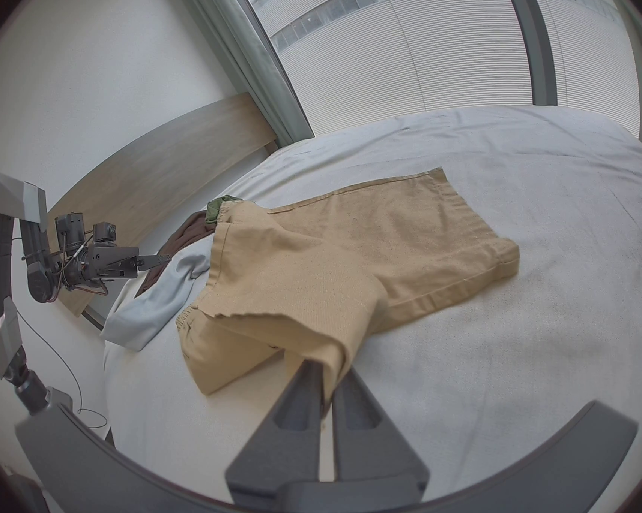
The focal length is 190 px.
In this picture, how far from the camera is point (303, 162)? Use millimetres. A rough figure will do. Format: JSON

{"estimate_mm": 687}

Between point (366, 160) and point (430, 393), what's closest to the camera? Format: JSON

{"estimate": "point (430, 393)"}

Depth to point (446, 121), please. Use millimetres. A rough figure will do. Format: JSON

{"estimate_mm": 492}

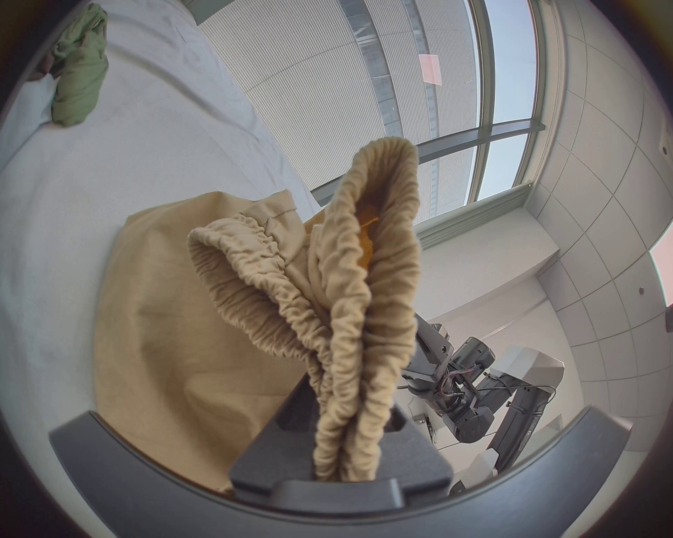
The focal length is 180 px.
In this picture, how far from the camera is point (348, 121)? Use millimetres. A rough figure will do. Format: JSON

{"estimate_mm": 971}

Between point (483, 179) and point (198, 172), what's closest to the camera? Format: JSON

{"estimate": "point (198, 172)"}

Depth to point (313, 205), please. Use millimetres. A rough figure will do. Format: JSON

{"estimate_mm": 1058}

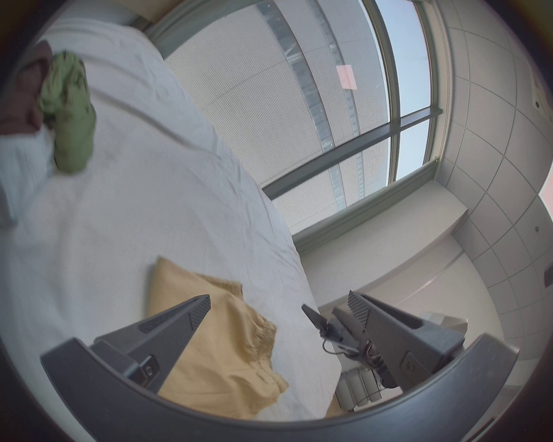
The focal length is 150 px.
In this picture, how far from the camera is point (320, 192)? Use millimetres. A rough figure will do. Format: JSON

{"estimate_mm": 1584}

Between point (230, 195) and point (179, 168), what's closest to the camera? Format: JSON

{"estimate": "point (179, 168)"}

Depth to point (203, 216), please. Use millimetres. A rough figure will do. Format: JSON

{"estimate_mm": 351}

